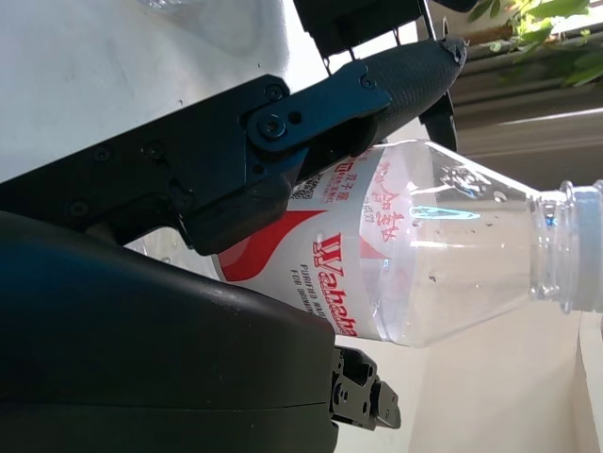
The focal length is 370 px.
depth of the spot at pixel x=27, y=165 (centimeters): 12.3
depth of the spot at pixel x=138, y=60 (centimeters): 15.9
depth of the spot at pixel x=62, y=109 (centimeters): 13.2
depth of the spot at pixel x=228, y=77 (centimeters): 21.0
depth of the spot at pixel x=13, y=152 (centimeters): 11.9
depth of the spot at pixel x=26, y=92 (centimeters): 12.2
